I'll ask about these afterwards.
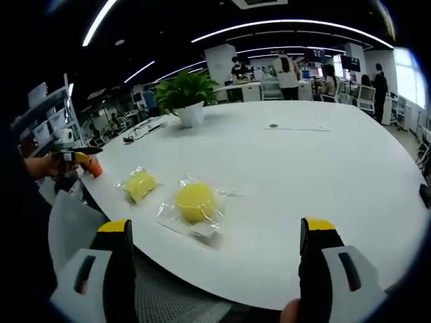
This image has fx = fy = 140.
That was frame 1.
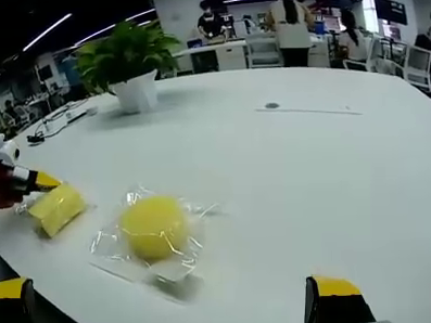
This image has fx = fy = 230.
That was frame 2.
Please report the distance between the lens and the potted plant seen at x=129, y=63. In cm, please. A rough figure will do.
~64 cm
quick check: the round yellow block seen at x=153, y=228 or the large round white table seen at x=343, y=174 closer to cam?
the round yellow block
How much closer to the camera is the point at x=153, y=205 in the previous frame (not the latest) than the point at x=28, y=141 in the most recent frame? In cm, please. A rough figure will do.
49 cm
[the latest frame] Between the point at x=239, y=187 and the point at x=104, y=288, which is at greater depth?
the point at x=239, y=187
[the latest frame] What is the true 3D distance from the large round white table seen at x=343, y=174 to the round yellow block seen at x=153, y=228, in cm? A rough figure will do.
~29 cm
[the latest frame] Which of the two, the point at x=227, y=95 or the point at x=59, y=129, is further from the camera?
the point at x=59, y=129
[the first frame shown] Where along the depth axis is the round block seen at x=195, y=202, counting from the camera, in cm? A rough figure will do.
~25 cm
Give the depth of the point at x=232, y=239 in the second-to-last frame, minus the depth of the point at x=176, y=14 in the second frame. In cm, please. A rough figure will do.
-466 cm
